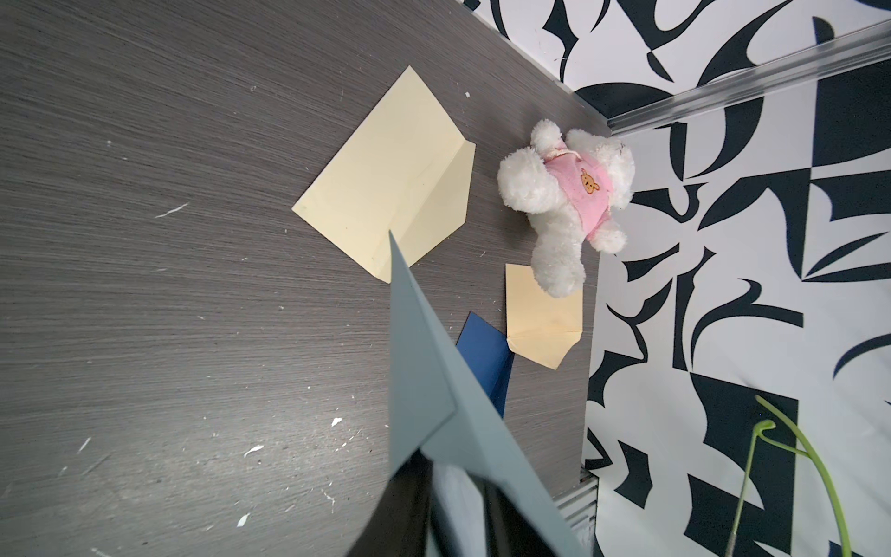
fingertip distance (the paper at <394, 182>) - 31.6 centimetres.
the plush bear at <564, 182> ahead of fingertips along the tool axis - 39.3 centimetres.
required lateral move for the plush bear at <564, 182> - Right.
